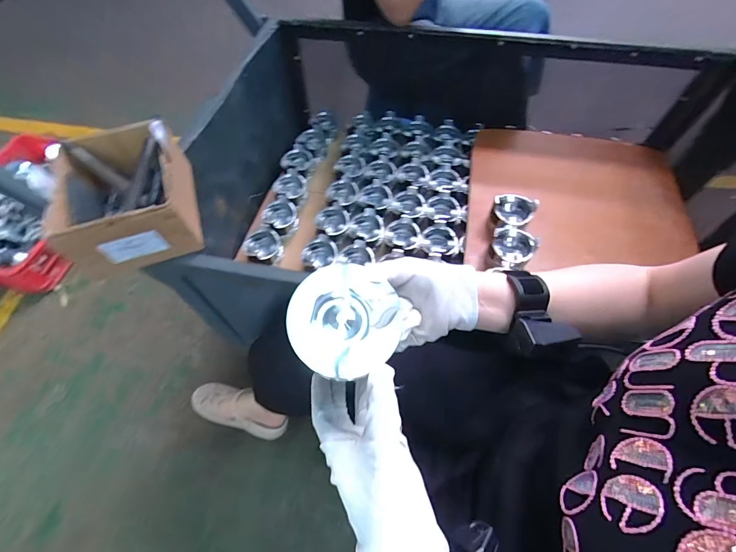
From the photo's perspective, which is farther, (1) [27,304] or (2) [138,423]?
(1) [27,304]

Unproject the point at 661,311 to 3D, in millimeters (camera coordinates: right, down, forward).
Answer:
(285, 35, 333)

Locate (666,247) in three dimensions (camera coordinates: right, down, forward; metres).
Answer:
(0.643, -0.061, 0.737)

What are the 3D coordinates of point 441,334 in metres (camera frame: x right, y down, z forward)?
(0.072, 0.057, 0.335)

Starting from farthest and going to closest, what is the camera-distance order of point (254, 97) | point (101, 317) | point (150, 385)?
point (101, 317)
point (150, 385)
point (254, 97)

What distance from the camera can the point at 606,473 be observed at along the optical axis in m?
0.217

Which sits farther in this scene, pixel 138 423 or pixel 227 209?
pixel 138 423

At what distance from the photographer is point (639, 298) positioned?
35.0 cm

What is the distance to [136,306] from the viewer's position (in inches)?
49.01

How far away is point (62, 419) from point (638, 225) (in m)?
1.646

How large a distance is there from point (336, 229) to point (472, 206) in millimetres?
352

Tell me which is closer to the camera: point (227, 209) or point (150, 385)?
point (227, 209)

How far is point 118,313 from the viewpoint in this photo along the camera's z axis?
1.222 meters

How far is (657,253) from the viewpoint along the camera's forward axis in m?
0.737

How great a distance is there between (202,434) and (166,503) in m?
0.177

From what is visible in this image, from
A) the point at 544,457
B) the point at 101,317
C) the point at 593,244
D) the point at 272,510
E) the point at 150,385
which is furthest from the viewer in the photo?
the point at 101,317

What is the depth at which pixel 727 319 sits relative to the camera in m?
0.211

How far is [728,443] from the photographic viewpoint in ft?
0.566

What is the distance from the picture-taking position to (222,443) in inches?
39.52

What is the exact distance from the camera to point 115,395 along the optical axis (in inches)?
41.50

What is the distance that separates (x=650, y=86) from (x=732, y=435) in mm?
932

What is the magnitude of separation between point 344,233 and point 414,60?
1.582ft

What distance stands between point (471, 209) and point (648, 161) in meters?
0.522
